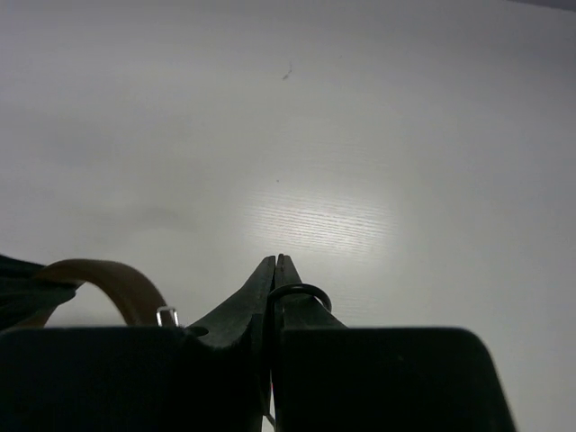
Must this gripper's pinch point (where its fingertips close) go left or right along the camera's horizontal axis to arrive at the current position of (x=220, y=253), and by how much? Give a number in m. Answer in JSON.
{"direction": "left", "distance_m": 0.071}

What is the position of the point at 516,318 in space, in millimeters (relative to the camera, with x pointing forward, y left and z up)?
(405, -261, -115)

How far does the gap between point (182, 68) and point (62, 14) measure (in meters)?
0.169

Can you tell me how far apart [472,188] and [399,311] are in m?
0.184

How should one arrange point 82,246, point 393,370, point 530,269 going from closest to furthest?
1. point 393,370
2. point 82,246
3. point 530,269

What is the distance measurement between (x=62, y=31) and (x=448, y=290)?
0.565 m

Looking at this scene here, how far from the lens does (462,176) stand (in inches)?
17.54

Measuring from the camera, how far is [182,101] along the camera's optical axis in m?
0.433

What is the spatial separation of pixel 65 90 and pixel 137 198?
0.542 feet

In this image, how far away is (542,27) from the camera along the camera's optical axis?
0.525 meters

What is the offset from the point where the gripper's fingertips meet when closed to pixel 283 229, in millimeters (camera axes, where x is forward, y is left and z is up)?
(256, 2, 7)

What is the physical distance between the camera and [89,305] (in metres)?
0.364

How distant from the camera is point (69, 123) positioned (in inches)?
16.18

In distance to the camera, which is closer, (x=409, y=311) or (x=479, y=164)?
(x=409, y=311)

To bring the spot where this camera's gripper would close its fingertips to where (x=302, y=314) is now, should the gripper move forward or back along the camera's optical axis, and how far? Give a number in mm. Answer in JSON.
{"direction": "back", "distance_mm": 63}

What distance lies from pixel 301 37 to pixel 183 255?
32.4 cm

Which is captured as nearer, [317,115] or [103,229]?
[103,229]

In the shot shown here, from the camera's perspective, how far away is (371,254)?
407 millimetres

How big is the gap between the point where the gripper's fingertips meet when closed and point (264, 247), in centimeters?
25.0

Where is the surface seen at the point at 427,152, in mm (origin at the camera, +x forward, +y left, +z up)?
(449, -174, 84)

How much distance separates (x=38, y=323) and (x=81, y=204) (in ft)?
0.576

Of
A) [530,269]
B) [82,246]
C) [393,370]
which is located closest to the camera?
[393,370]

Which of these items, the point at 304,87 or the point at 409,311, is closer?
the point at 409,311

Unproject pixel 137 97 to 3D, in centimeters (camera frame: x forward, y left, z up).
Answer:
(42.8, 18.5, 14.7)

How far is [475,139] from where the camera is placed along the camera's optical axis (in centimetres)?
46.1

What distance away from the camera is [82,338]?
33mm

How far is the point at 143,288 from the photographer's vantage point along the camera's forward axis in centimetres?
21.8
